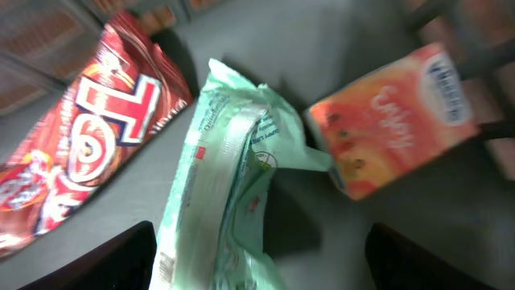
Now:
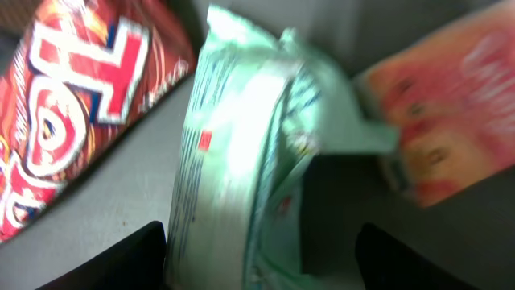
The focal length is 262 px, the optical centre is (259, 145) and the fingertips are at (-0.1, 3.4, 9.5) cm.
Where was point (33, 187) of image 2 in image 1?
[72, 190]
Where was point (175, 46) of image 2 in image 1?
[177, 90]
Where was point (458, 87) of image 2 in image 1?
[370, 118]
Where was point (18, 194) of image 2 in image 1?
[61, 196]
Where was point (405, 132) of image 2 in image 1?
[336, 148]
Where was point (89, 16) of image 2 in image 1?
[122, 72]
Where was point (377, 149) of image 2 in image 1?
[317, 167]
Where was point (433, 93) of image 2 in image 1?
[354, 122]
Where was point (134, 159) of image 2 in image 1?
[145, 170]
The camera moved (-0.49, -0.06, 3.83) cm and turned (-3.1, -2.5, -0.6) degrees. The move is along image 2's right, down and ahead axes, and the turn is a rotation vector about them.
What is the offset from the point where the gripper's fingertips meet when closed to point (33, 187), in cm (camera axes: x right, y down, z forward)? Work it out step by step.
In image 1: (72, 190)
Lens distortion: small
Corrected for the turn = (72, 190) rotated by (3.1, 2.5, 0.6) degrees = (90, 173)
Parallax in x = 90 − 33 = 57 px
Pixels from centre = 90 − 259 = -169 px
Depth = (focal length × move right − pixels from centre × move ahead) ÷ parallax = (262 × (-0.49) − (-169) × 3.83) ÷ 57 = (-128.38 − (-647.27)) ÷ 57 = 518.89 ÷ 57 = 9.1 cm
Right of the camera = (x − centre x) × depth ÷ focal length = (33 − 259) × 9.1 ÷ 262 = -7.8 cm
Down from the camera = (y − centre y) × depth ÷ focal length = (187 − 145) × 9.1 ÷ 262 = 1.5 cm
Offset = (right, down, depth) − fingertips = (-7.8, 1.5, 9.1) − (-0.1, 3.4, 9.5) = (-7.7, -1.9, -0.4) cm
If I closed now, would that point be between the fingertips? no
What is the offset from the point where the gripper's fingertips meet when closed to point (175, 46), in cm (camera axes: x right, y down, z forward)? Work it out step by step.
In image 1: (177, 90)
Lens distortion: small
Corrected for the turn = (177, 90) rotated by (3.1, 2.5, 0.6) degrees = (189, 75)
Parallax in y = 75 − 46 = 29 px
Pixels from centre = 75 − 145 = -70 px
Depth = (focal length × move down − pixels from centre × move ahead) ÷ parallax = (262 × (-0.06) − (-70) × 3.83) ÷ 29 = (-15.72 − (-268.1)) ÷ 29 = 252.38 ÷ 29 = 8.7 cm
Right of the camera = (x − centre x) × depth ÷ focal length = (175 − 259) × 8.7 ÷ 262 = -2.8 cm
Down from the camera = (y − centre y) × depth ÷ focal length = (46 − 145) × 8.7 ÷ 262 = -3.3 cm
Offset = (right, down, depth) − fingertips = (-2.8, -3.3, 8.7) − (-0.1, 3.4, 9.5) = (-2.7, -6.7, -0.8) cm
If I closed now, would that point be between the fingertips? no
